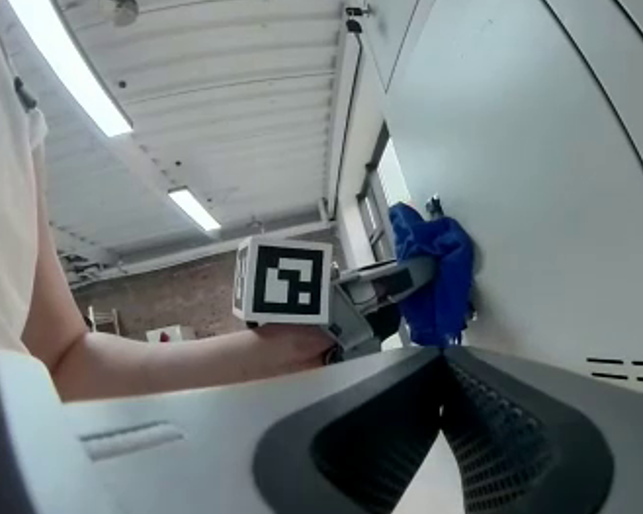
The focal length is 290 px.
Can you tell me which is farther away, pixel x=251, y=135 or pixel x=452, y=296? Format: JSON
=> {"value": "pixel x=251, y=135"}
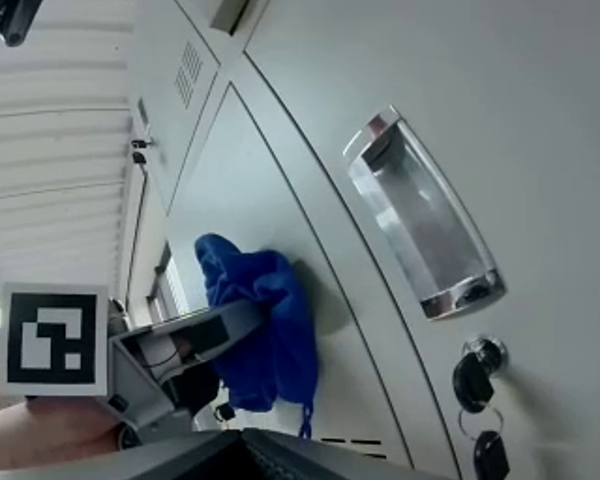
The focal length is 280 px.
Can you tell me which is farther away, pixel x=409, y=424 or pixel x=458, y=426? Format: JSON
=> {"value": "pixel x=409, y=424"}
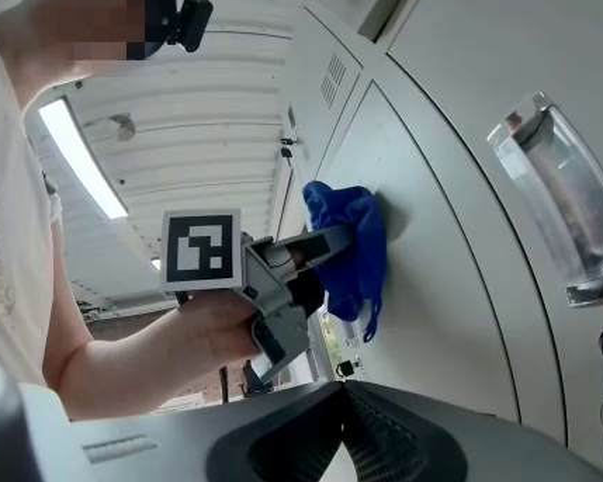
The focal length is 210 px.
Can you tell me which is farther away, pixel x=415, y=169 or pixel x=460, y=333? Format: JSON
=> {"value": "pixel x=415, y=169"}
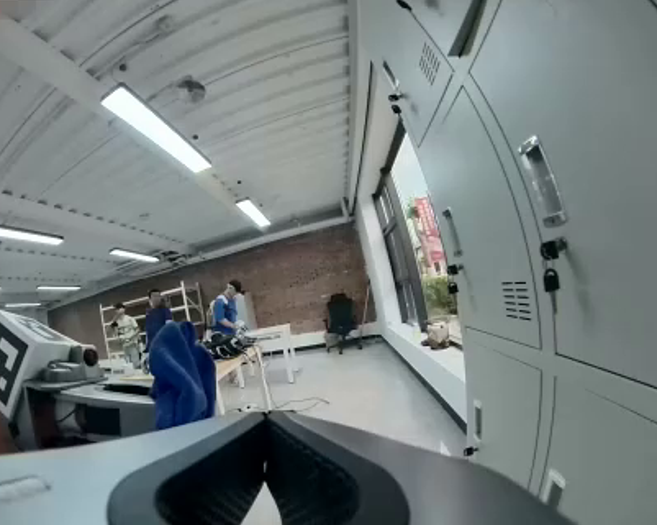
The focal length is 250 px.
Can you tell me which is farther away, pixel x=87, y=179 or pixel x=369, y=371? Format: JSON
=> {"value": "pixel x=369, y=371"}
